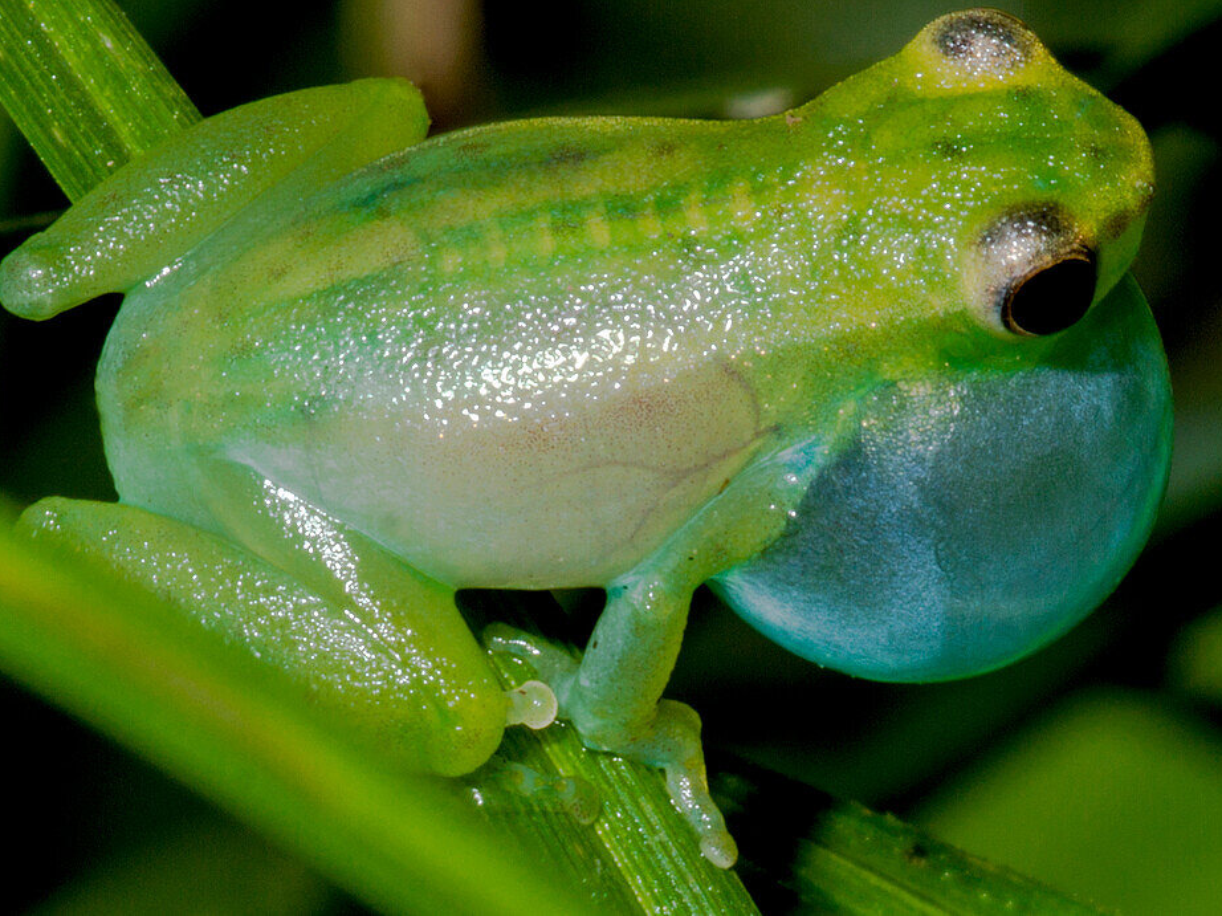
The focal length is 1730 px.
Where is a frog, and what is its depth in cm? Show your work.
Pixel: (626, 385)
Edges: (101, 420), (1160, 350)
Span in the image = √((1160 - 101)² + (420 - 350)²) = 1061 px
Real span ≈ 2.3 cm
Depth = focal length · real span / span in the image = 1730 · 2.3 / 1061 = 3.8 cm
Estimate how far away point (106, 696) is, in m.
0.021
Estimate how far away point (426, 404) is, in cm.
3.7
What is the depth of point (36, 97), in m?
0.040
